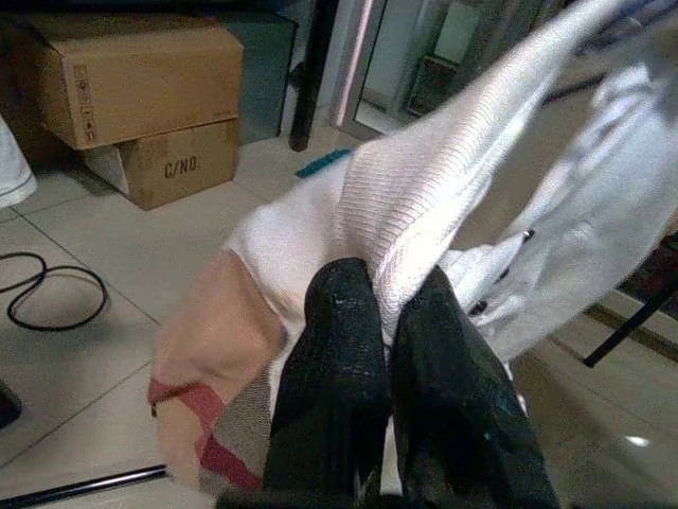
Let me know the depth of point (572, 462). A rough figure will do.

around 88 cm

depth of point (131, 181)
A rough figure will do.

around 111 cm

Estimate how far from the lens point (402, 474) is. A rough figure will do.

around 7 cm

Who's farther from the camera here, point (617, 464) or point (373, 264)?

point (617, 464)

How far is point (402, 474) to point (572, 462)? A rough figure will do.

around 102 cm

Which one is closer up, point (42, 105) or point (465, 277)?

point (465, 277)

